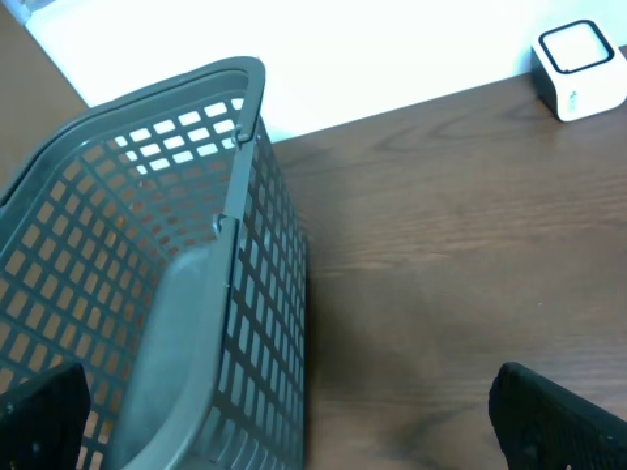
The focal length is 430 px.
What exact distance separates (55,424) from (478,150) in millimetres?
648

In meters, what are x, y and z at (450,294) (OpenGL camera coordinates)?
(0.156, -0.068, -0.500)

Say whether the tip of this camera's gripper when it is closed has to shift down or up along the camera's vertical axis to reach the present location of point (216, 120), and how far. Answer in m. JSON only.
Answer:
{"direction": "up", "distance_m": 0.169}

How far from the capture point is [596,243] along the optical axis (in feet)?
1.59

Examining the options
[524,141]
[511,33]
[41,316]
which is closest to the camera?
[41,316]

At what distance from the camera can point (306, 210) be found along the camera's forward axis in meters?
0.67

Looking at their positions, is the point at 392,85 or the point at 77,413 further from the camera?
the point at 392,85

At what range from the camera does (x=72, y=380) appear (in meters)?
0.09

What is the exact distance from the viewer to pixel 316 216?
2.163ft

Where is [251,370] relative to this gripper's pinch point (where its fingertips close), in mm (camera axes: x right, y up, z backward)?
(-36, -59, -194)

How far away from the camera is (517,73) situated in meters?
0.72

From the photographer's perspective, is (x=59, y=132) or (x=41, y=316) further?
(x=59, y=132)

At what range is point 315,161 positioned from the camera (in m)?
0.75

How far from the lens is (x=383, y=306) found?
1.696ft

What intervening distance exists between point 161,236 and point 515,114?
57.2 cm

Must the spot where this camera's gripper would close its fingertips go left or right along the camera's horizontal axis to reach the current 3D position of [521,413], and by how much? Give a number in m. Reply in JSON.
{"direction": "right", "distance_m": 0.048}

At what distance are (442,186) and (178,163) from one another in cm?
36.6

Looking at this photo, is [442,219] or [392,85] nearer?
[442,219]

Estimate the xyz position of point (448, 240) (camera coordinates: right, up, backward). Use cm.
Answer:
(16.9, -0.7, -54.9)

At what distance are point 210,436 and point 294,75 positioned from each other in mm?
645

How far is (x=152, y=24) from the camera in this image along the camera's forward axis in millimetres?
679

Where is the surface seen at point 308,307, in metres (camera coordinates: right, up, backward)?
(-0.007, -0.094, -0.551)

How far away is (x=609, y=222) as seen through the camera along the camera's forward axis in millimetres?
496

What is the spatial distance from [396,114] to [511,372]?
0.72 meters

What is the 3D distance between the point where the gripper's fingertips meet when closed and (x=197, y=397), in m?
0.12

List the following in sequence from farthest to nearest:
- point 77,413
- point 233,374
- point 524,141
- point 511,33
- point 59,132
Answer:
point 511,33
point 524,141
point 59,132
point 233,374
point 77,413

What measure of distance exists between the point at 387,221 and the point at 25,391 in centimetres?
55.5
